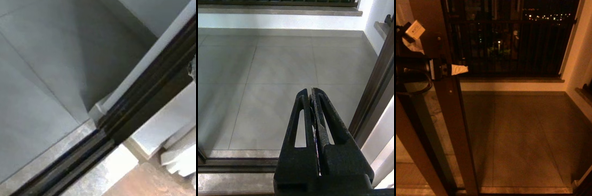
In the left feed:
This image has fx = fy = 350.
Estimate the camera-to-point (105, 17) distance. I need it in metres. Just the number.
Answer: 1.72
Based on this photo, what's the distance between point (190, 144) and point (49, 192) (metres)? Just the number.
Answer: 0.48
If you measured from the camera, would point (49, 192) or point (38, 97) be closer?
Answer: point (49, 192)
